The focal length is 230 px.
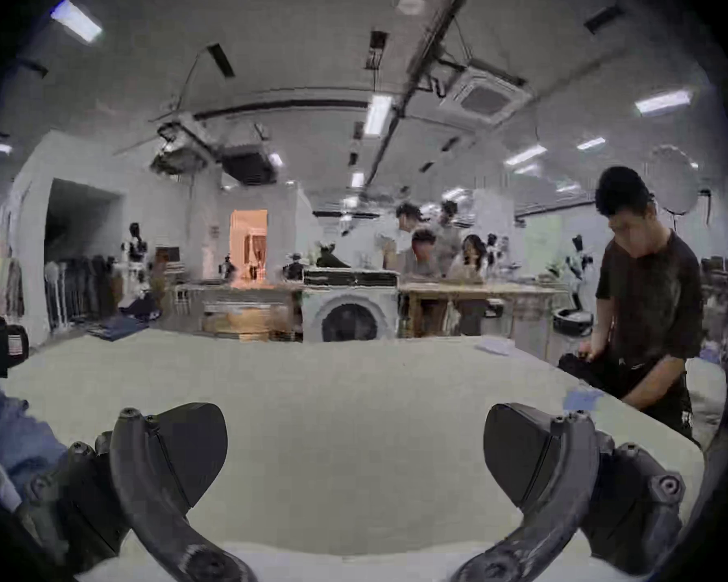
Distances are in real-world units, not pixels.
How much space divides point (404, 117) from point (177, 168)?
5401mm

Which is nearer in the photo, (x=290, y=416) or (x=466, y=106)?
(x=290, y=416)

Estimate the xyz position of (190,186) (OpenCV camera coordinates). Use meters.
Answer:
(-4.543, -2.788, 4.572)

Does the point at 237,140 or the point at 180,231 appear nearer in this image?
the point at 180,231

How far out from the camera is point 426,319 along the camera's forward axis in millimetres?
2233

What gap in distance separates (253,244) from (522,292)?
20.798ft

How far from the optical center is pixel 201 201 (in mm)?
4714

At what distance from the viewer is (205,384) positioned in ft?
1.59

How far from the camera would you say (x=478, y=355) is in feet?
2.56

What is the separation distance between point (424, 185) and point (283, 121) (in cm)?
591.9

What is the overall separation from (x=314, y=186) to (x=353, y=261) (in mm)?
7460

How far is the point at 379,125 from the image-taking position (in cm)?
345.4

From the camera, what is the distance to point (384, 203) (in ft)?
28.01

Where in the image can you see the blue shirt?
[11, 433]

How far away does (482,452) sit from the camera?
0.31m

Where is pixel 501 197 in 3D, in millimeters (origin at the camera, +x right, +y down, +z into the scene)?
(4025, -2715, 5664)

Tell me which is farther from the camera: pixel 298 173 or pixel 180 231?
pixel 298 173

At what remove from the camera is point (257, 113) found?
4.65 metres
